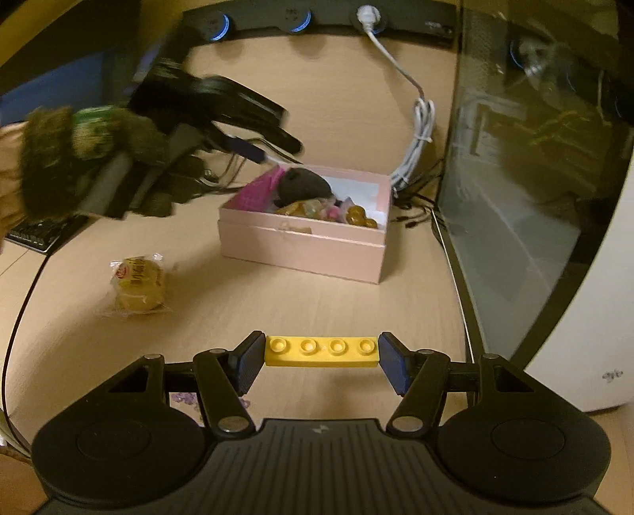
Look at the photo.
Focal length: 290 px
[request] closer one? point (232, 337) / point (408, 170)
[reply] Point (232, 337)
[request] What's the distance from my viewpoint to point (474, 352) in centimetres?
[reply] 20.9cm
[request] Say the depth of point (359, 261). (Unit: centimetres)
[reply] 30.7cm
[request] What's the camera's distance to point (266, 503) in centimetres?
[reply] 3.6cm
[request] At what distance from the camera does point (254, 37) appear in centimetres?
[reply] 38.3cm
